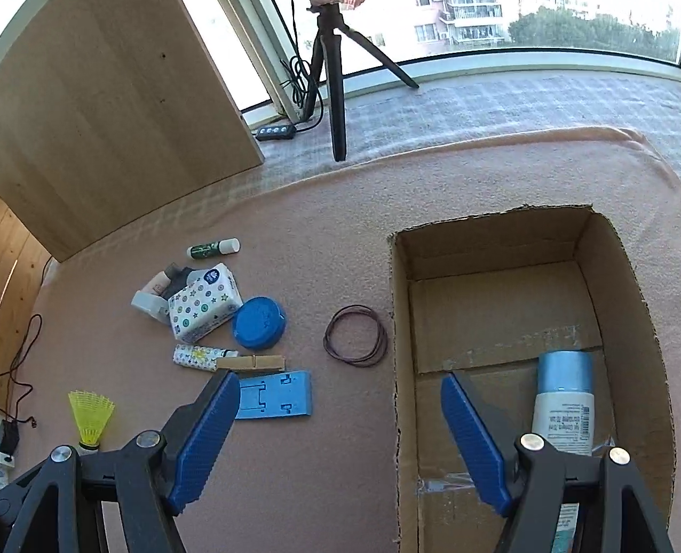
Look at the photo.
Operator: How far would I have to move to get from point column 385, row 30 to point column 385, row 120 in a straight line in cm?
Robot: 16.9 centimeters.
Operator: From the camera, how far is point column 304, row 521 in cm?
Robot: 19.7 centimeters.
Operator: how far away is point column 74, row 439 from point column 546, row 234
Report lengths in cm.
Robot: 58.2 centimeters.
